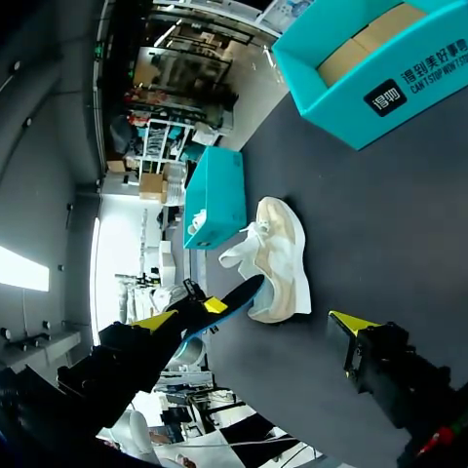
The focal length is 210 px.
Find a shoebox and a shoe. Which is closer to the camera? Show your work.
Shoebox: pixel (373, 88), depth ≈ 17.3 cm
Shoe: pixel (272, 249), depth ≈ 40.0 cm
Depths: 17.3 < 40.0
Answer: shoebox
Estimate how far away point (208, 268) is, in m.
1.01
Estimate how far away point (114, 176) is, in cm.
430.6
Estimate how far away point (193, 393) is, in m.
1.95
